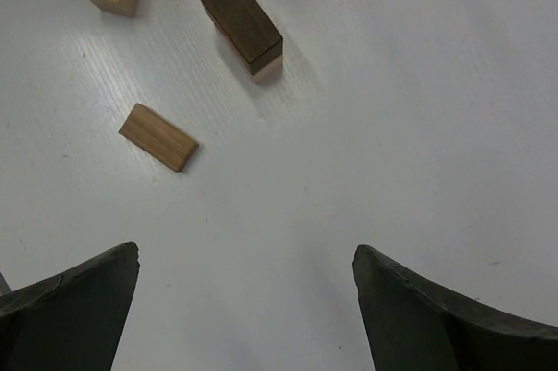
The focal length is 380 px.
Operator: Judging by the camera image, is 'the gripper is not to the right of the tan bar' false or true?
(A) true
(B) false
Robot: B
Operator: If you push the tan bar sideways from its left side, as seen from the camera, does it move away from the gripper or toward the gripper?
(A) away from the gripper
(B) toward the gripper
Robot: B
